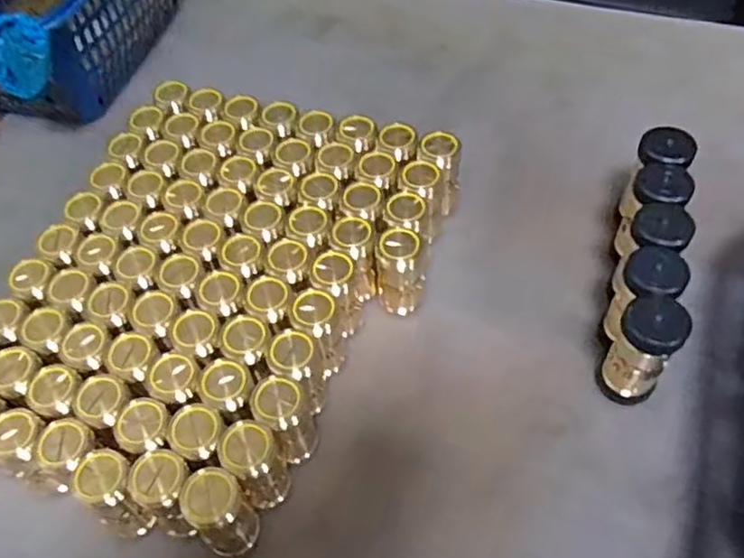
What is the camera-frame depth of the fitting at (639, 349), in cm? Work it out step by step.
Edges: (673, 299), (608, 396)
True span parallel to the image plane ≈ 7.0 cm
Span in the image = √((673 - 608)² + (396 - 299)²) = 117 px
Focal length ≈ 670 px
Distance = focal length × true span / span in the image = 670 × 7.0 / 117 = 40.1 cm
